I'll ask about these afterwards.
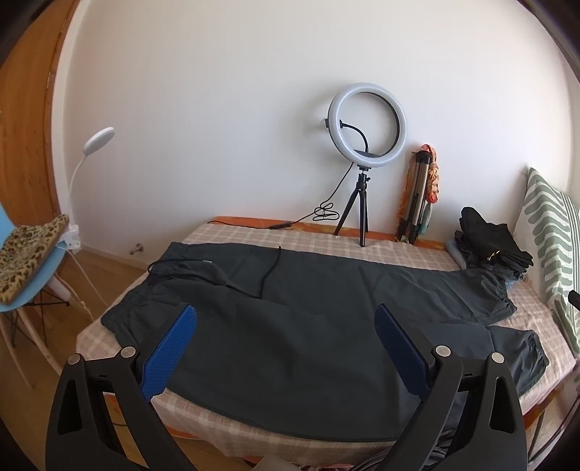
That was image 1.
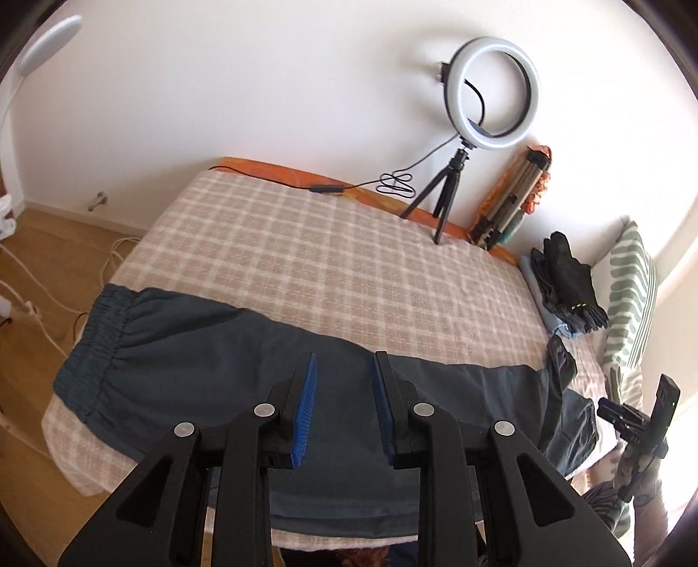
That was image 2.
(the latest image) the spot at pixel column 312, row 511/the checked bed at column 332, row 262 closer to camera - The spot at pixel column 312, row 511.
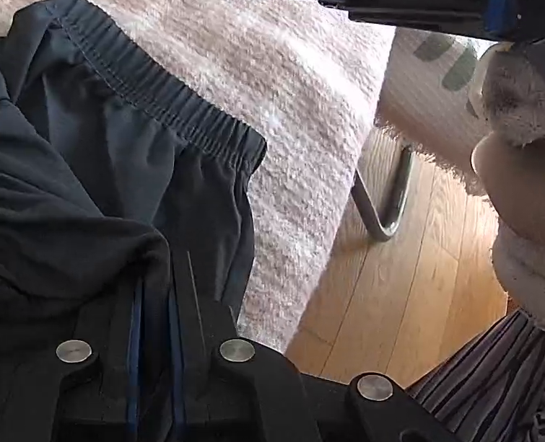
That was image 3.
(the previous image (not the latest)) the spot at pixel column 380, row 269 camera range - 42.5 centimeters.
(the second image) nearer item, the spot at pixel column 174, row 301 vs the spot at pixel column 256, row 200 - The spot at pixel column 174, row 301.
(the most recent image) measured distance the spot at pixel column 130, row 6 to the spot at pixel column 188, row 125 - 8.1 centimeters.
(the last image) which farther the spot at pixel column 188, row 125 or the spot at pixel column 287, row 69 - The spot at pixel column 287, row 69.
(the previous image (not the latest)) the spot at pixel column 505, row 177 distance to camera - 52.8 centimeters.
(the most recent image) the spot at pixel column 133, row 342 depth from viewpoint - 8.4 centimeters.
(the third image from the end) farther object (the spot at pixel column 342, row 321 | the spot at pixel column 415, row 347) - The spot at pixel column 342, row 321.
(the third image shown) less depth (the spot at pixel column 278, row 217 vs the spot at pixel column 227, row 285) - The spot at pixel column 227, row 285.
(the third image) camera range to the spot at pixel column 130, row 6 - 19.4 centimeters.
